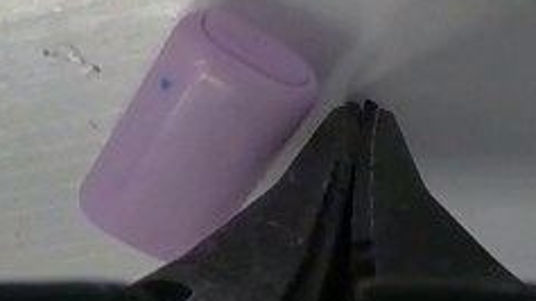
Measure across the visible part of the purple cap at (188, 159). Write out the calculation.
Physical span ~ 4.0 cm
Edges: (136, 248), (264, 32)
Apparent span = sqrt((264 - 136)**2 + (248 - 32)**2) = 251 px
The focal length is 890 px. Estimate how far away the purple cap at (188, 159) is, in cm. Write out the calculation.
Depth = focal length * physical span / apparent span = 890 * 4.0 / 251 = 14.2 cm
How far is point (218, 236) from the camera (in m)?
0.09
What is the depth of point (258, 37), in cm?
14.1
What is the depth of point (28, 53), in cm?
14.6
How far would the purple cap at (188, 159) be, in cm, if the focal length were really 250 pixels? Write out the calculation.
Depth = focal length * physical span / apparent span = 250 * 4.0 / 251 = 4.0 cm
